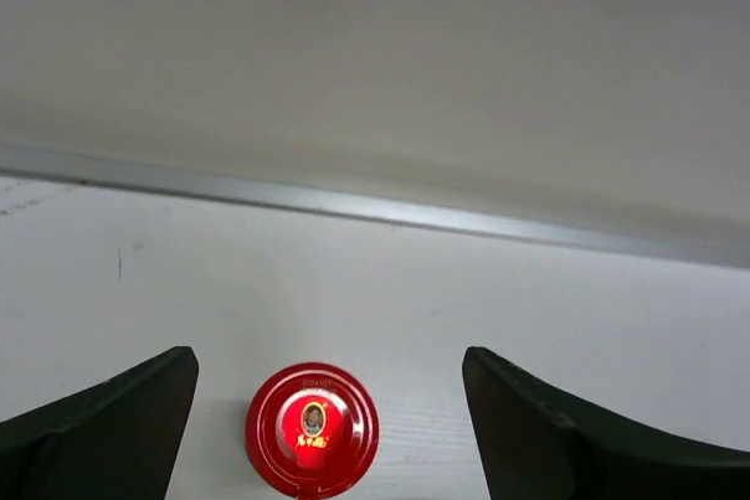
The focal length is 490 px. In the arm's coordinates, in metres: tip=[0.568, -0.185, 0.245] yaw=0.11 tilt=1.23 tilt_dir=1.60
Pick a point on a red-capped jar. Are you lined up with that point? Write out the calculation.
Red-capped jar: at (312, 416)
Going straight down, the gripper lands at: (290, 401)
Error right in the image ≈ 0.011 m
Error up in the image ≈ -0.006 m
Image right, in the arm's axes = (cos(yaw), sin(yaw)) = (cos(0.11), sin(0.11)) = (0.994, 0.110)
Image up, in the arm's axes = (-sin(yaw), cos(yaw)) = (-0.110, 0.994)
Move = error right × image right + error up × image up = 0.011 × (0.994, 0.110) + (-0.006) × (-0.110, 0.994) = (0.012, -0.005) m
Goal = tip + move = (0.568, -0.185) + (0.012, -0.005) = (0.580, -0.190) m
Length of the move = √(0.012² + (-0.005)²) = 0.013 m
Lined up (within 0.02 m)? 0.013 < 0.02, so yes
